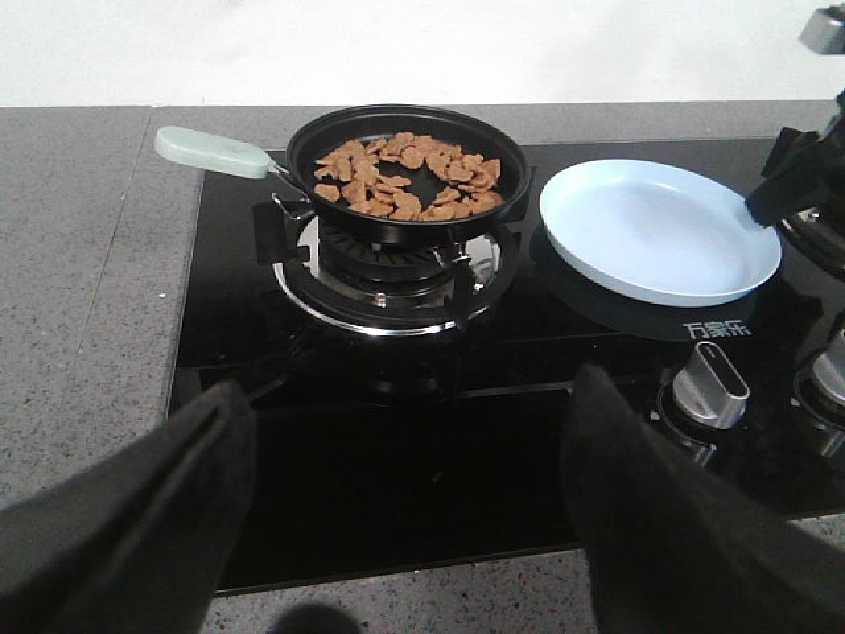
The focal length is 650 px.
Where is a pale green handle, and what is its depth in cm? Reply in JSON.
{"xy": [203, 151], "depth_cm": 36.9}
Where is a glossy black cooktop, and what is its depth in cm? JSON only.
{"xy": [409, 452], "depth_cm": 36.0}
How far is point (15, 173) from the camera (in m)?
0.55
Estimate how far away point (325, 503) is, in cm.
33.3
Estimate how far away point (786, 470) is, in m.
0.37
